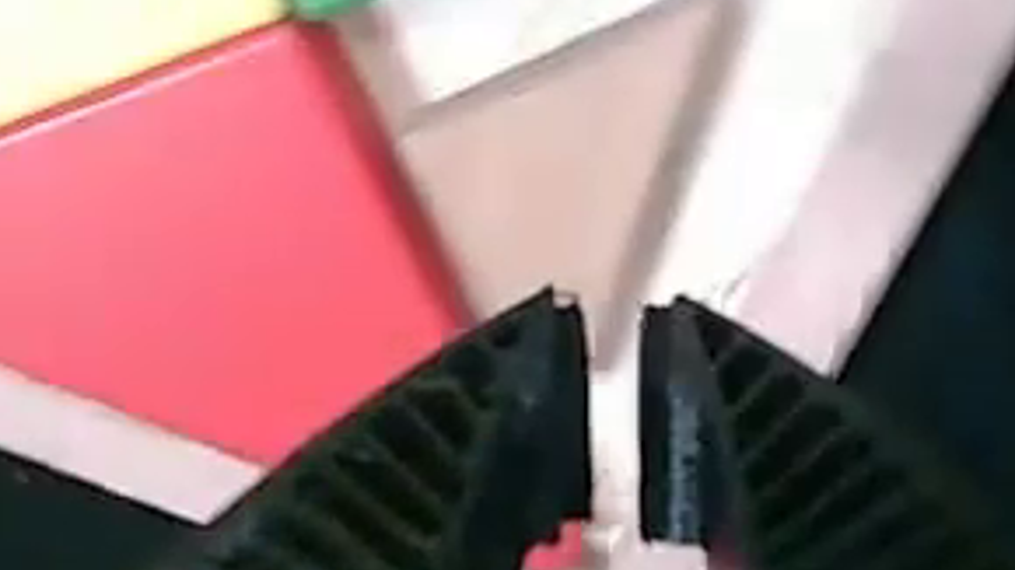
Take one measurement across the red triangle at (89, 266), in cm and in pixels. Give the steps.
Actual size ~ 3.5 cm
Edges: (34, 123), (150, 423)
Size in the image = sqrt((150 - 34)**2 + (423 - 123)**2) = 322 px
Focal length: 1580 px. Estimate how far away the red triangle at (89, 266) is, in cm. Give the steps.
Depth = focal length * actual size / size in the image = 1580 * 3.5 / 322 = 17.2 cm
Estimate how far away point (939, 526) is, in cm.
10.0
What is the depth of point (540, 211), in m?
0.162
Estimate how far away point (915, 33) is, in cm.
15.2
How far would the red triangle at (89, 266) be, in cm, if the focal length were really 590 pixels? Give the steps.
Depth = focal length * actual size / size in the image = 590 * 3.5 / 322 = 6.4 cm
